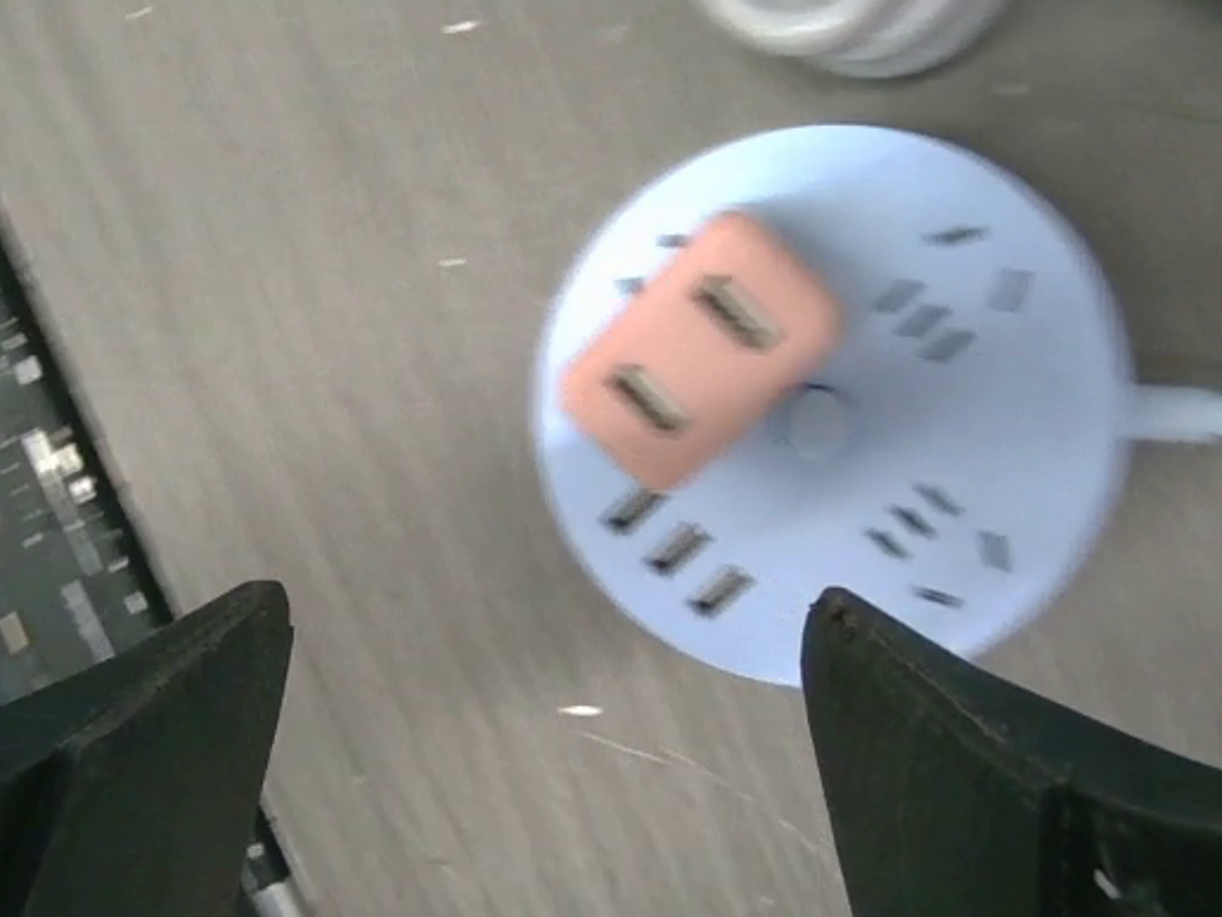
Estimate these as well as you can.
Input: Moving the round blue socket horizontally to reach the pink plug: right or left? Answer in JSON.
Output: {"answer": "left"}
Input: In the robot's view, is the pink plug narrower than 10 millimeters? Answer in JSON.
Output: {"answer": false}
